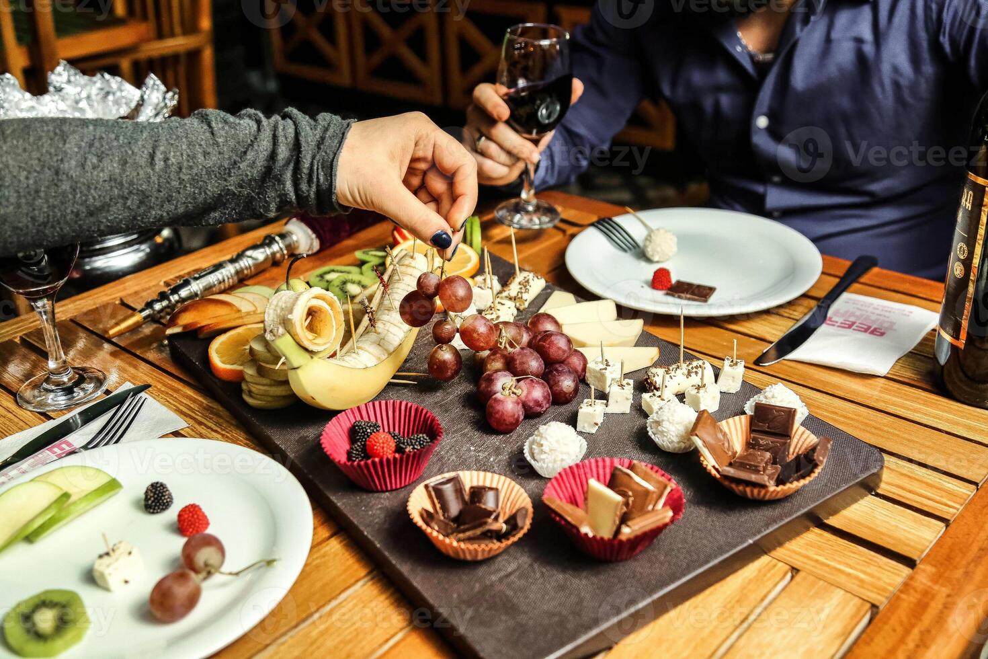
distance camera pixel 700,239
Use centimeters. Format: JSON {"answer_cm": 119.7}
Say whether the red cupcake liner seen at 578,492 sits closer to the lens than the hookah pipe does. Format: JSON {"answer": true}
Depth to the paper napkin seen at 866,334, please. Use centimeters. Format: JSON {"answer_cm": 101.9}
